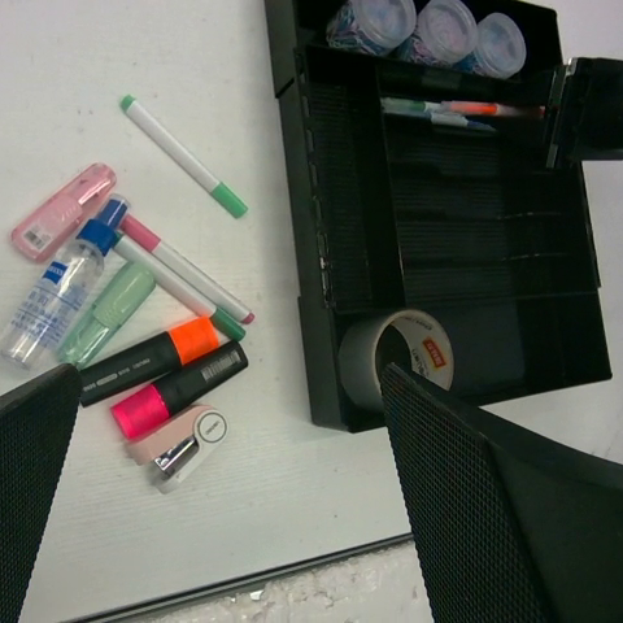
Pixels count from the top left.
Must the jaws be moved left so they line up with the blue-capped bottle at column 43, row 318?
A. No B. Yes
B. Yes
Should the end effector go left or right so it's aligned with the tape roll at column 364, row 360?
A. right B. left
A. right
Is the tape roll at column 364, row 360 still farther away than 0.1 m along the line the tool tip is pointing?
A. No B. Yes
B. Yes
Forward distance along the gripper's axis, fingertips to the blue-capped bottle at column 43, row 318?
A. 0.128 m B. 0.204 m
A. 0.128 m
